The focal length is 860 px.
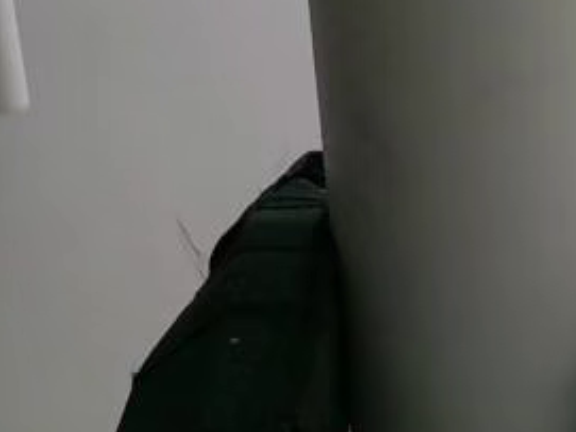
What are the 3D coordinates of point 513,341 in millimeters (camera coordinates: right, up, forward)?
(18, -10, 70)

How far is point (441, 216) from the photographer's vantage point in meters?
0.066

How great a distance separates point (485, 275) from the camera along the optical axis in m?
0.067

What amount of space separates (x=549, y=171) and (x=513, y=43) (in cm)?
1.0

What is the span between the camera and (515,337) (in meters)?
0.070

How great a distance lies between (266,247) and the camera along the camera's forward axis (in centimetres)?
7.7

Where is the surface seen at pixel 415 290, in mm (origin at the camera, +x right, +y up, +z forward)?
(10, -6, 70)

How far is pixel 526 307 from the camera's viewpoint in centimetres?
6.8

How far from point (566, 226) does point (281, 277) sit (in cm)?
2.4

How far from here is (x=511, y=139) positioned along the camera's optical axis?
6.2 centimetres

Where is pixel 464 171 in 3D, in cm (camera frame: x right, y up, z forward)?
(1.3, 0.3, 6.4)

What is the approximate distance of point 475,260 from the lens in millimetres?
67

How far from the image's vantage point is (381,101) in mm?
64

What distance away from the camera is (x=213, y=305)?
72mm

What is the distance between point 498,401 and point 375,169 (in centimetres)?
2.2
